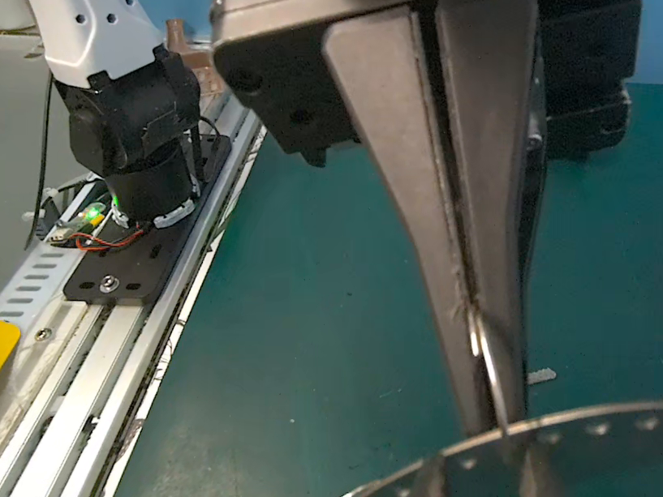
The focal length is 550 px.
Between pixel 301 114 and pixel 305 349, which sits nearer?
pixel 301 114

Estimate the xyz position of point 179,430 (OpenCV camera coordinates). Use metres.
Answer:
(-0.093, 0.111, 0.425)

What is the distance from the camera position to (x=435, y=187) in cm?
10.7

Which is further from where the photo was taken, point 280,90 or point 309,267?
point 309,267

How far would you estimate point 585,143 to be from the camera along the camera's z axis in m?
0.143

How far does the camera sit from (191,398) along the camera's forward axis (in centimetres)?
44.0

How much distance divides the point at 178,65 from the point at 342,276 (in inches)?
8.37

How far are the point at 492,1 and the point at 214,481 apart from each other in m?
0.357

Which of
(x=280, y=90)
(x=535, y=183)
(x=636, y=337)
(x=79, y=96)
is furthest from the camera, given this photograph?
(x=79, y=96)

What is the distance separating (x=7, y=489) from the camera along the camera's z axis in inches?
16.75

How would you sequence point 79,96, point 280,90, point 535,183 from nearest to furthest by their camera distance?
point 535,183, point 280,90, point 79,96

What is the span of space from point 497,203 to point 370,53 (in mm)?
42

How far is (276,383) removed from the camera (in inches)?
17.22

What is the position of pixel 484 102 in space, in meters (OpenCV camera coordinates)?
(0.031, -0.028, 0.104)

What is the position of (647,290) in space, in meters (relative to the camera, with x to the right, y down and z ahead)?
(0.280, 0.037, 0.439)

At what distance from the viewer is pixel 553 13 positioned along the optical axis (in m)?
0.119

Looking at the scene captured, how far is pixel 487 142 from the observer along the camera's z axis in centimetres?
10.3

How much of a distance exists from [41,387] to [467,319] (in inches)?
16.83

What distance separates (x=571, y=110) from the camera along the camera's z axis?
0.137 meters

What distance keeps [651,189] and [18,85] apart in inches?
29.50

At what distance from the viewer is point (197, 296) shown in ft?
1.651

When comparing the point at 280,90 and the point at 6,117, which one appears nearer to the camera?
the point at 280,90

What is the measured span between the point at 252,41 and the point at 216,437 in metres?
0.334
